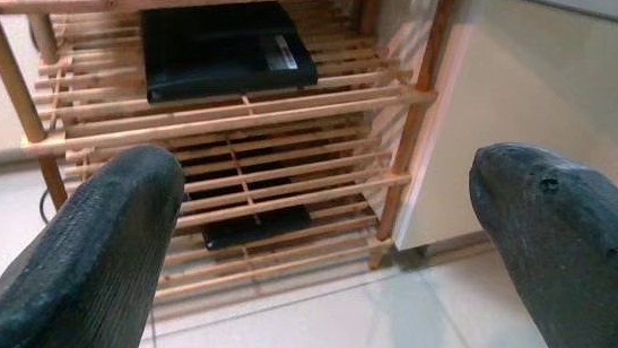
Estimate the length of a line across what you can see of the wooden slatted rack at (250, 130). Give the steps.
Physical size ~ 62.1 cm
Edge pixels: (8, 91), (411, 156)
Apparent size = sqrt((411 - 8)**2 + (156 - 91)**2) = 408 px
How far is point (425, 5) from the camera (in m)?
0.700
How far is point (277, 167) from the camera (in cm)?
89.3
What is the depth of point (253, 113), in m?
0.661
